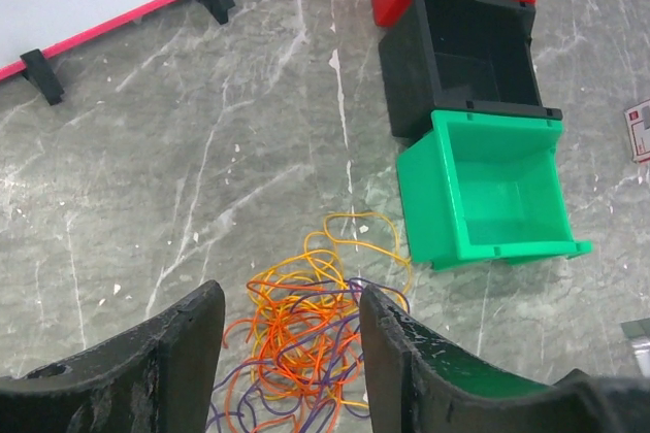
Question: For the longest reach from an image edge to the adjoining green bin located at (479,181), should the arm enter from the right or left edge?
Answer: left

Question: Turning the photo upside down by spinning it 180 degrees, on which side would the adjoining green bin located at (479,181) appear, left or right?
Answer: left

